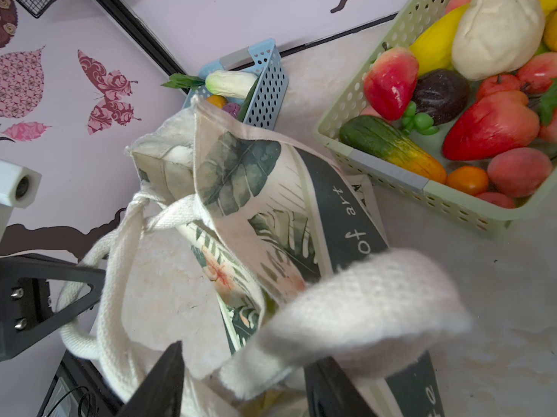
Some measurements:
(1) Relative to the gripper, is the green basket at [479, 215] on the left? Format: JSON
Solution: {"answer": false}
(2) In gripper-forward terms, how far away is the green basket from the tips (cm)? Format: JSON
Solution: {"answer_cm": 10.9}
